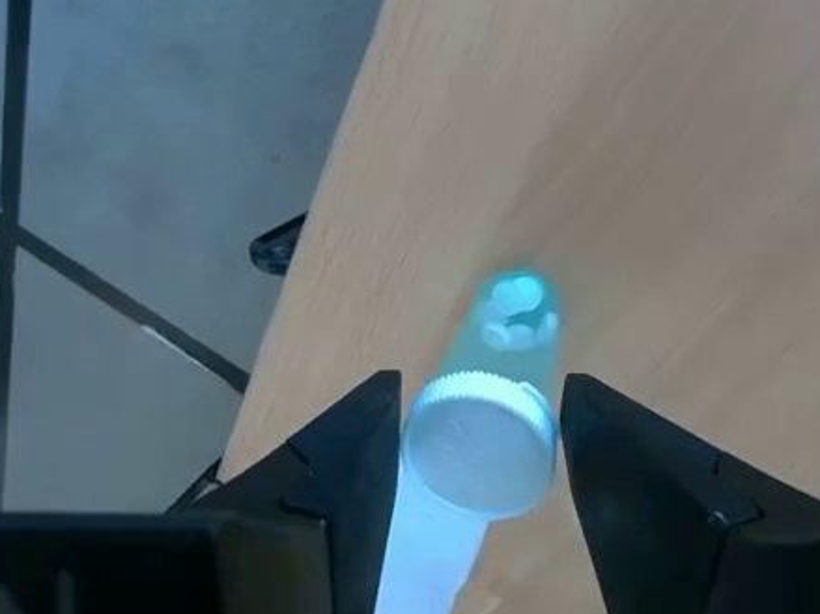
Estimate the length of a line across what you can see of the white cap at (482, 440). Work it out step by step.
True span ≈ 2.3 cm
Edges: (463, 507), (500, 378)
Span in pixels = √((500 − 463)² + (507 − 378)²) = 134 px
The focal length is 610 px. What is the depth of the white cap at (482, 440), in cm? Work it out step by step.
Distance = focal length × true span ÷ span in pixels = 610 × 2.3 ÷ 134 = 10.5 cm
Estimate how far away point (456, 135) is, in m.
0.143
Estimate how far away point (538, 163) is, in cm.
13.9
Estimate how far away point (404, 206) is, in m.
0.155
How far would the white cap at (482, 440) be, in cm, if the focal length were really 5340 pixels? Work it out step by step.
Distance = focal length × true span ÷ span in pixels = 5340 × 2.3 ÷ 134 = 91.7 cm
